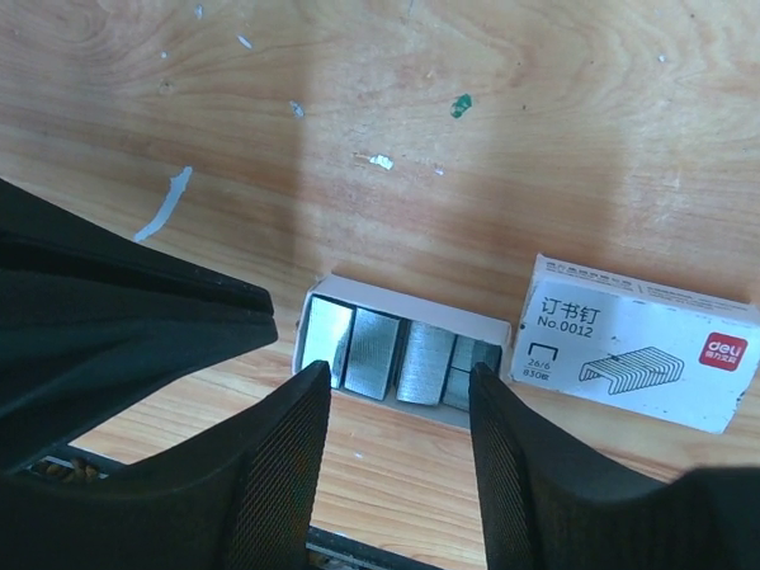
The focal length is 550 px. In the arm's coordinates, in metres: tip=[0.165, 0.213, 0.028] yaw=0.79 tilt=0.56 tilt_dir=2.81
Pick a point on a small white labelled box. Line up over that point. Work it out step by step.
Small white labelled box: at (637, 344)
Where the gripper would land: (402, 366)
Offset right in the picture ≈ 0.059 m
Offset up in the picture ≈ 0.016 m
Picture right, in the arm's axes = (cos(yaw), sin(yaw)) = (cos(0.79), sin(0.79)) = (0.704, 0.710)
Picture up, in the arm's axes = (-sin(yaw), cos(yaw)) = (-0.710, 0.704)
Move = offset right × picture right + offset up × picture up = 0.059 × (0.704, 0.710) + 0.016 × (-0.710, 0.704) = (0.030, 0.053) m
Goal = tip + move = (0.165, 0.213) + (0.030, 0.053) = (0.195, 0.266) m
Length of the move = √(0.030² + 0.053²) = 0.061 m
Already lined up (within 0.02 m)? 0.061 ≥ 0.02, so no
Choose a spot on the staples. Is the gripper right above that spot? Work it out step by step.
Staples: at (376, 354)
Where the gripper would land: (402, 366)
Offset right in the picture ≈ -0.008 m
Offset up in the picture ≈ 0.004 m
Picture right, in the arm's axes = (cos(yaw), sin(yaw)) = (cos(0.79), sin(0.79)) = (0.704, 0.710)
Picture up, in the arm's axes = (-sin(yaw), cos(yaw)) = (-0.710, 0.704)
Move = offset right × picture right + offset up × picture up = -0.008 × (0.704, 0.710) + 0.004 × (-0.710, 0.704) = (-0.008, -0.003) m
Goal = tip + move = (0.165, 0.213) + (-0.008, -0.003) = (0.157, 0.210) m
Length of the move = √((-0.008)² + (-0.003)²) = 0.009 m
Lined up (within 0.02 m)? 0.009 < 0.02, so yes
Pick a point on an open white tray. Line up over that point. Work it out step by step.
Open white tray: at (402, 305)
Where the gripper would land: (402, 366)
Offset right in the picture ≈ -0.002 m
Offset up in the picture ≈ 0.016 m
Picture right, in the arm's axes = (cos(yaw), sin(yaw)) = (cos(0.79), sin(0.79)) = (0.704, 0.710)
Picture up, in the arm's axes = (-sin(yaw), cos(yaw)) = (-0.710, 0.704)
Move = offset right × picture right + offset up × picture up = -0.002 × (0.704, 0.710) + 0.016 × (-0.710, 0.704) = (-0.013, 0.010) m
Goal = tip + move = (0.165, 0.213) + (-0.013, 0.010) = (0.152, 0.223) m
Length of the move = √((-0.013)² + 0.010²) = 0.016 m
Already lined up (within 0.02 m)? 0.016 < 0.02, so yes
